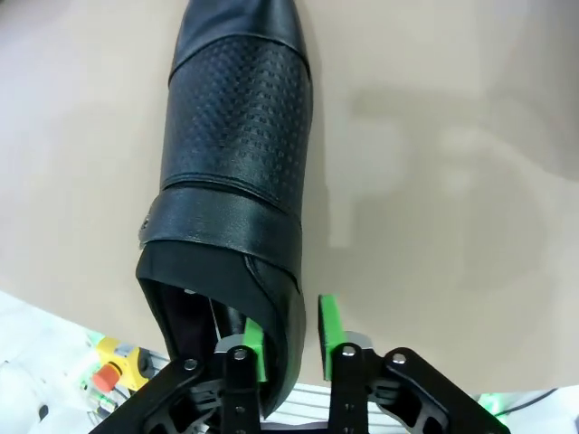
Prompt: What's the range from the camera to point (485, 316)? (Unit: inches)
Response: Approximately 7.8 inches.

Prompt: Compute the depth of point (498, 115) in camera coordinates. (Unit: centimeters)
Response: Approximately 15.9 centimeters.

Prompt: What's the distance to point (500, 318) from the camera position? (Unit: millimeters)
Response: Approximately 196 millimeters.

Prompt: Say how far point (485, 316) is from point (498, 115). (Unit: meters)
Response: Approximately 0.136 meters.

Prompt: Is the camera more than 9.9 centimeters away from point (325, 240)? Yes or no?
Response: Yes.

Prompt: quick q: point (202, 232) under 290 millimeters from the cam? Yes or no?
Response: Yes.

